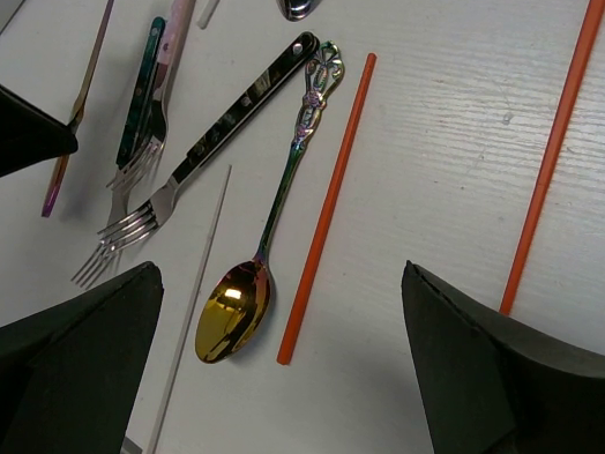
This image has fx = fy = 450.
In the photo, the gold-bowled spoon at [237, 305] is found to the left of the gripper.
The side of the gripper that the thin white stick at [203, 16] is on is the left.
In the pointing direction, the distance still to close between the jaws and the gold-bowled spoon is 5 centimeters.
